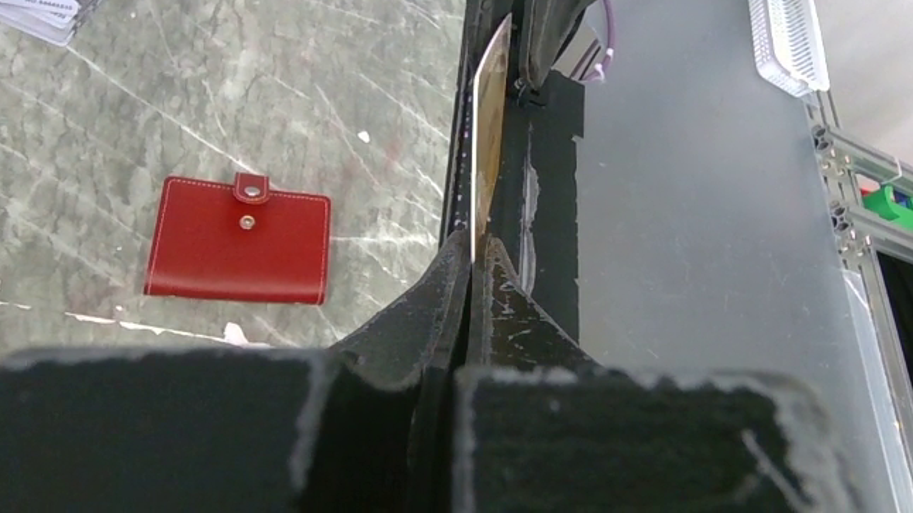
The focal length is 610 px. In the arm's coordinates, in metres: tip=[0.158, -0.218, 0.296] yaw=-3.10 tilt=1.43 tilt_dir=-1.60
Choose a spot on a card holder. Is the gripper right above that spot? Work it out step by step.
Card holder: at (242, 236)
Going straight down, the gripper lands at: (281, 415)
Error right in the image ≈ -0.046 m
Error up in the image ≈ 0.101 m
Image right, in the arm's axes = (cos(yaw), sin(yaw)) = (cos(-3.10), sin(-3.10)) = (-0.999, -0.042)
Image up, in the arm's axes = (-sin(yaw), cos(yaw)) = (0.042, -0.999)
Move = error right * image right + error up * image up = -0.046 * (-0.999, -0.042) + 0.101 * (0.042, -0.999) = (0.050, -0.099) m
Target = tip + move = (0.158, -0.218) + (0.050, -0.099) = (0.208, -0.317) m
Length of the move = sqrt(0.050^2 + (-0.099)^2) = 0.111 m
Lined up (within 0.02 m)? 0.111 >= 0.02, so no
